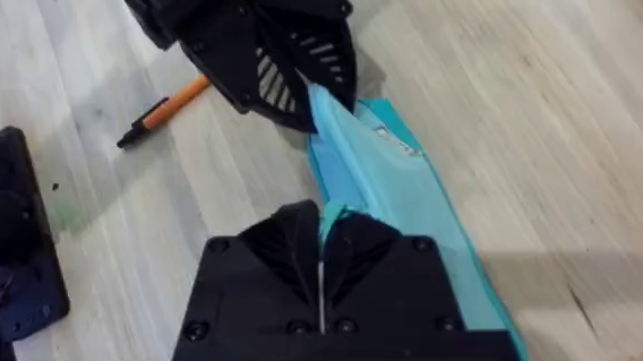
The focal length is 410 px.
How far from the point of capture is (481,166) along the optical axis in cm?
30.1

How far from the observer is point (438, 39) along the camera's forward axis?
32.4 cm

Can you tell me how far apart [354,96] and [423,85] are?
0.09 meters

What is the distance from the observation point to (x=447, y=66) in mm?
319

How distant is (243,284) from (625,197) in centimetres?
27.0

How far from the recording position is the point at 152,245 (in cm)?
35.9

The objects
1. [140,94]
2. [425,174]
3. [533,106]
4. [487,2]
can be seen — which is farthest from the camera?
[140,94]

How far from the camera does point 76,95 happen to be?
408 mm

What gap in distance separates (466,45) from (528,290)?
18.3cm

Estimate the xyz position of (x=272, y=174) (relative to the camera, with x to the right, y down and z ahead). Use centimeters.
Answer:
(-4.1, -0.5, 34.2)

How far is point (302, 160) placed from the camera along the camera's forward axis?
1.105 feet

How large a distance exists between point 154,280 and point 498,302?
0.27 metres

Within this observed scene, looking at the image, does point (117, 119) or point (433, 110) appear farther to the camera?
point (117, 119)

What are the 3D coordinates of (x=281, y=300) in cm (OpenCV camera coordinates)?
(-1.2, 3.5, 12.0)

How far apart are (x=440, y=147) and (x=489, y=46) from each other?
0.279ft

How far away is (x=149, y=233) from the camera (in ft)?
1.19

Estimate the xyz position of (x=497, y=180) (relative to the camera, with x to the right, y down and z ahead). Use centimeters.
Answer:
(12.5, 0.0, 29.7)

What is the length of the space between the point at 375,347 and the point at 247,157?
0.27 m

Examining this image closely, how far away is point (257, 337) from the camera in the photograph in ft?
0.34

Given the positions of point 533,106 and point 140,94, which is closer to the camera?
point 533,106

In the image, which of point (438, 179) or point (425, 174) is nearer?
point (425, 174)

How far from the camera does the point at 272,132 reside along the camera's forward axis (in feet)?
1.14

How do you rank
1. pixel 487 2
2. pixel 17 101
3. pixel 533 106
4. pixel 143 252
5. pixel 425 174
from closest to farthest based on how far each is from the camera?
pixel 425 174 < pixel 533 106 < pixel 487 2 < pixel 143 252 < pixel 17 101
